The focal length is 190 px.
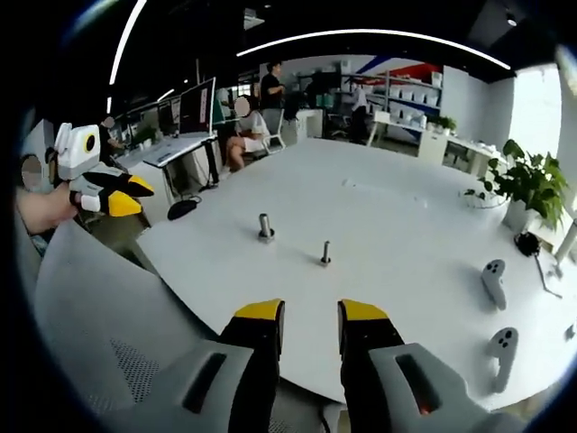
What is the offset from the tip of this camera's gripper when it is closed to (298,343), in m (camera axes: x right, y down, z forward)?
(-0.018, 0.124, 0.103)

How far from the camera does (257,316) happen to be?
0.257 feet

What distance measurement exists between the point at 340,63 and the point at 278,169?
18.328ft

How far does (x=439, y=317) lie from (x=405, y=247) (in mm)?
179

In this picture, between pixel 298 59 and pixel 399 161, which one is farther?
pixel 298 59

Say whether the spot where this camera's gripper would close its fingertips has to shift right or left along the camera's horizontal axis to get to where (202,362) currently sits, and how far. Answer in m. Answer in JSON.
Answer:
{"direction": "left", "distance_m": 0.045}

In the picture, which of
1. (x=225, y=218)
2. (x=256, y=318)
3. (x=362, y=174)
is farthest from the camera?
(x=362, y=174)

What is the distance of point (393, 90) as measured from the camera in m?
3.863

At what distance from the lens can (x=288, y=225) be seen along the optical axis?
0.453 m

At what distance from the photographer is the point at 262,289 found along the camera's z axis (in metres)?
0.310

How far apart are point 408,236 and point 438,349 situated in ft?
0.902

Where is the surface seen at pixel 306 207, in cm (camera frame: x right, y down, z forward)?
(1.0, -2.6, 51.5)

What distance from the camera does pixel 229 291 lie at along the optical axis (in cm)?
30.2

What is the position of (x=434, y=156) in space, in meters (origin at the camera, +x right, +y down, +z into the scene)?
(1.928, -0.902, 2.233)

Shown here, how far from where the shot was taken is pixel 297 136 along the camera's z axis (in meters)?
3.374

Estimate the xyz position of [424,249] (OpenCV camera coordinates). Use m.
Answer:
(0.276, 0.072, 0.370)

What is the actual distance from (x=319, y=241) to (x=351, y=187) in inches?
11.12

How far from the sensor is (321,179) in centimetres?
66.5

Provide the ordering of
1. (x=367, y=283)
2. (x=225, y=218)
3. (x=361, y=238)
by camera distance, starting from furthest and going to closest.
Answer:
1. (x=225, y=218)
2. (x=361, y=238)
3. (x=367, y=283)

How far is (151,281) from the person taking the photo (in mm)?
283

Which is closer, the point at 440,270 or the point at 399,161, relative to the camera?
the point at 440,270

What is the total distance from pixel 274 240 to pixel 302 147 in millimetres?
756

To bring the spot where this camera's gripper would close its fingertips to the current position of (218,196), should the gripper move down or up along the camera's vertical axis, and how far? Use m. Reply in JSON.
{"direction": "up", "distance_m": 0.126}

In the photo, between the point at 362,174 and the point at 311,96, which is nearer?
the point at 362,174

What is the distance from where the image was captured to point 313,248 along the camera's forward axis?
1.276 feet

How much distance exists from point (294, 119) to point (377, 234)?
3384mm

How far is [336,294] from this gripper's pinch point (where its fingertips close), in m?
0.191
